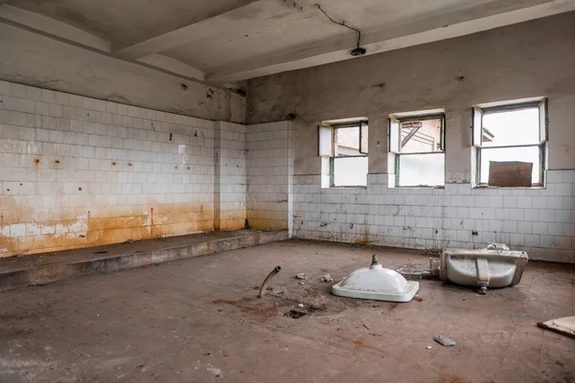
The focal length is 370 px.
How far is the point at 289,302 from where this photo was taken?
3412 millimetres

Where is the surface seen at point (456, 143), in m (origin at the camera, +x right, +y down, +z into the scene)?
(2.57, -0.74, 5.67)

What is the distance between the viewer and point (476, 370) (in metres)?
2.14

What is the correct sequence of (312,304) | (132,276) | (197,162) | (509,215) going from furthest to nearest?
(197,162), (509,215), (132,276), (312,304)

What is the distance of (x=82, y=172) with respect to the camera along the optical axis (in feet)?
17.4

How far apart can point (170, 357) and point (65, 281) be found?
2.46 m

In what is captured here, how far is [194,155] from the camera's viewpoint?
6.89 meters

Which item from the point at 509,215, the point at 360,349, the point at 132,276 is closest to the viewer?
the point at 360,349

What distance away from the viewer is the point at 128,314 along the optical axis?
307cm

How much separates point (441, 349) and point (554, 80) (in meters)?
4.39

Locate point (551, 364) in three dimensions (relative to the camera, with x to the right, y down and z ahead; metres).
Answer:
(1.55, 1.01, 2.19)

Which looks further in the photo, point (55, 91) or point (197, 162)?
point (197, 162)

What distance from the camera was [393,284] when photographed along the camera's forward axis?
11.3ft

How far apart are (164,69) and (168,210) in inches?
94.7

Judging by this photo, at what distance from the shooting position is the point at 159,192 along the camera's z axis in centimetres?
629

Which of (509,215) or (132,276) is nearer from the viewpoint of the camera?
(132,276)

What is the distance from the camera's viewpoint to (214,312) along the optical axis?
3.12 metres

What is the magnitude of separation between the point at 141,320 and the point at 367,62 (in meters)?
5.44

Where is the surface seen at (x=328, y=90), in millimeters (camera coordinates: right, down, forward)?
(757, -1878, 6938)

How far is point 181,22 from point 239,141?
125 inches

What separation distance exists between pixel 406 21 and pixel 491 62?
1500 millimetres

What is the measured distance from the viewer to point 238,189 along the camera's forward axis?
7.63 m

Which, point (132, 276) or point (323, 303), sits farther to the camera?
point (132, 276)
